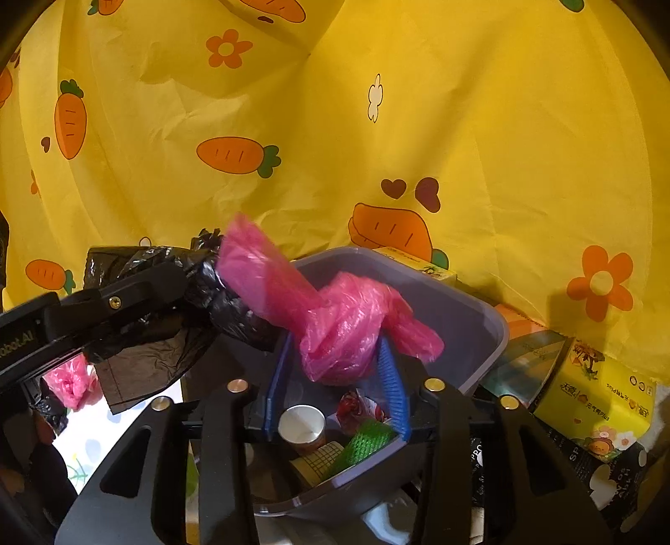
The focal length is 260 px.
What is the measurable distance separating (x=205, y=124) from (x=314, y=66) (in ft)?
0.763

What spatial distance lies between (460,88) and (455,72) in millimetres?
19

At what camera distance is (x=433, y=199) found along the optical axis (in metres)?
0.323

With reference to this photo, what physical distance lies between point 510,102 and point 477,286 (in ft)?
0.787

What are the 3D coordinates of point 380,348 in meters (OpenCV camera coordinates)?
(0.021, 0.033, 0.112)

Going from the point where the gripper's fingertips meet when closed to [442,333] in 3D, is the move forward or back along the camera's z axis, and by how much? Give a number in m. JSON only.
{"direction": "forward", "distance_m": 0.103}

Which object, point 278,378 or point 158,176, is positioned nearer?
point 278,378

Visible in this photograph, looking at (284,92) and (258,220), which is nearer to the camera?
(284,92)

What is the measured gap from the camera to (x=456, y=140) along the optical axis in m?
0.243

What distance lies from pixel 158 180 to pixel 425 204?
0.475m

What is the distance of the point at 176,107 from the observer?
0.354 m

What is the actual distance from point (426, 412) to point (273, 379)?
0.053m

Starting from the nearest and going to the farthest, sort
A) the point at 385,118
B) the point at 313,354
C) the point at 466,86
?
the point at 313,354
the point at 466,86
the point at 385,118

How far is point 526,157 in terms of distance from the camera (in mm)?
180

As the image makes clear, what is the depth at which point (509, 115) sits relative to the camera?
172 mm

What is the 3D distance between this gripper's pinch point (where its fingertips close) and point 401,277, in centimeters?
15.5

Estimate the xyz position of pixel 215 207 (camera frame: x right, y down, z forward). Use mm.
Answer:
(-239, -135, 473)

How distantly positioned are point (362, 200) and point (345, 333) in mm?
315

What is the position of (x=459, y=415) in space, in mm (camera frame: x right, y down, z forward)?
(38, 42, 62)

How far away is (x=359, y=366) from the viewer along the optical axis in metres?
0.117

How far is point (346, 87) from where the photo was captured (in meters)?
0.334

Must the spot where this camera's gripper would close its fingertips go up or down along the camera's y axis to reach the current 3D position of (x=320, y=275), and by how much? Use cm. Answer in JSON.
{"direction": "up", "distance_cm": 3.6}

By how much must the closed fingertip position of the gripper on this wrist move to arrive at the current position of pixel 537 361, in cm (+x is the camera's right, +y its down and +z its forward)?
(21.0, 5.2, 6.5)

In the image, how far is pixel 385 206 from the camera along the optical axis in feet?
1.214

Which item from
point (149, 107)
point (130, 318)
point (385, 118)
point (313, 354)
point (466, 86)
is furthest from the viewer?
point (149, 107)

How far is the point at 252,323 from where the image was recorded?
11.7 cm

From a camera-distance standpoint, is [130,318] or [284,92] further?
[284,92]
